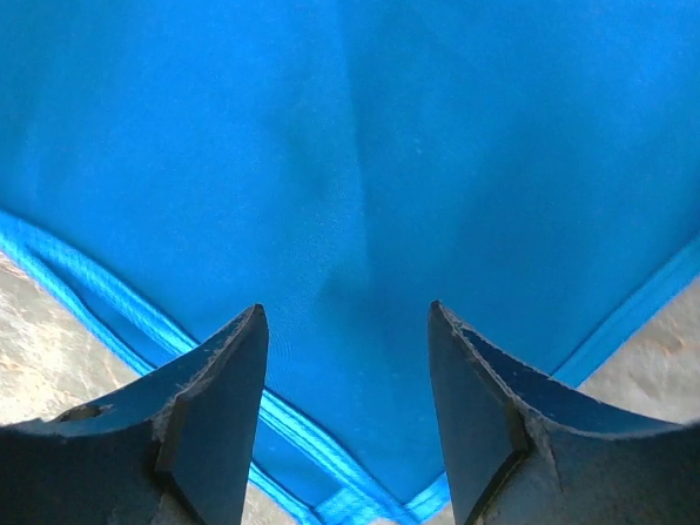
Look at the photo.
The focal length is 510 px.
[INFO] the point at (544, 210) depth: 16 cm
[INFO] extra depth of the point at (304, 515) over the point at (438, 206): 4 cm
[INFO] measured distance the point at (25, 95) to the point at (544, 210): 19 cm
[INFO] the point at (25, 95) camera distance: 19 cm
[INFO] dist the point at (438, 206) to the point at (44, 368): 19 cm
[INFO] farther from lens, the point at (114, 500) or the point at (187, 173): the point at (187, 173)
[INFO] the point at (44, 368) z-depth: 22 cm
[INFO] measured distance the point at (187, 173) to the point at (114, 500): 14 cm
